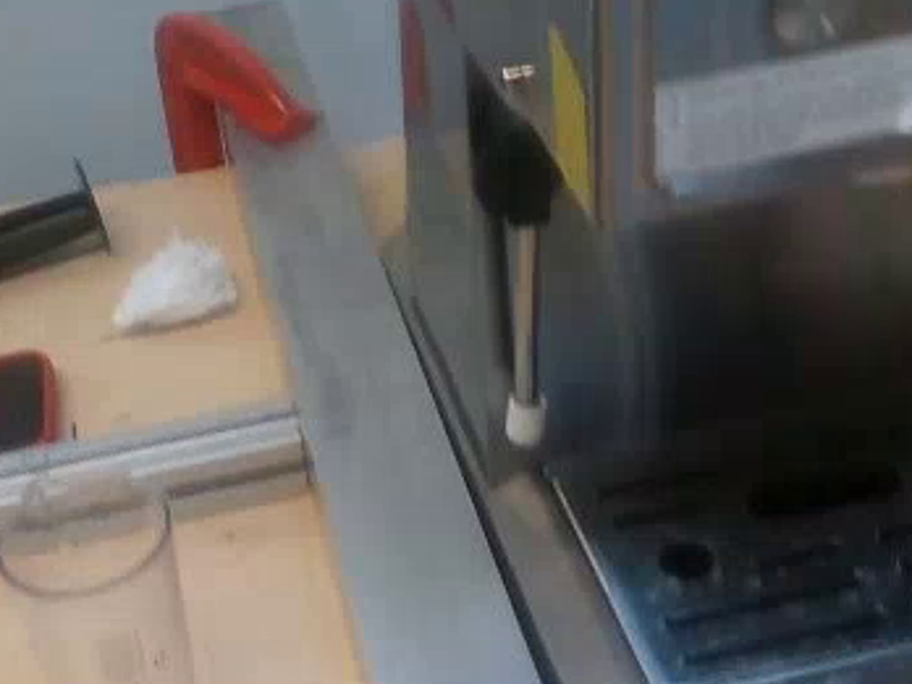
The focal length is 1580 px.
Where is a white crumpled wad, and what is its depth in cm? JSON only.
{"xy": [176, 284], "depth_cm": 73.0}
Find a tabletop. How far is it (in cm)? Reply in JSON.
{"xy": [294, 643], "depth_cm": 57.1}
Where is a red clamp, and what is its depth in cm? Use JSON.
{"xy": [216, 85], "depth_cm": 79.9}
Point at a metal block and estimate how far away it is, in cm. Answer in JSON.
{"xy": [360, 420], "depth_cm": 59.0}
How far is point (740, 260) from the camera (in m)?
0.523
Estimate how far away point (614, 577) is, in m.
0.506
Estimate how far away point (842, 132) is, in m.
0.368
